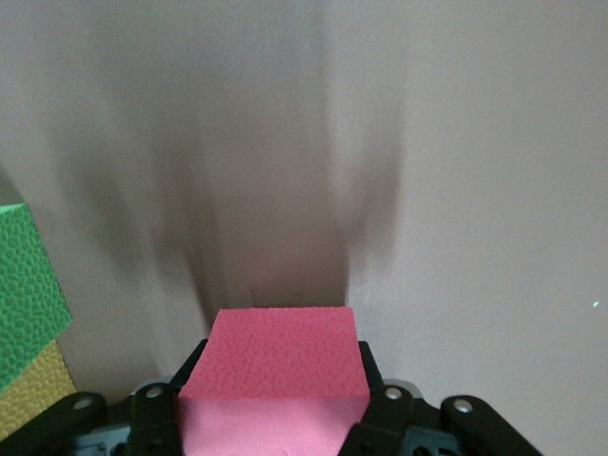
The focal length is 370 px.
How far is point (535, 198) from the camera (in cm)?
16.4
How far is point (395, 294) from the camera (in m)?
0.18
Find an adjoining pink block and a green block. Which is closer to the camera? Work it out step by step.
Adjoining pink block: pixel (275, 387), depth ≈ 11.3 cm
Green block: pixel (34, 313), depth ≈ 15.1 cm
Comparison: 11.3 < 15.1
Closer to the camera: adjoining pink block
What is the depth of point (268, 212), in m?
0.16
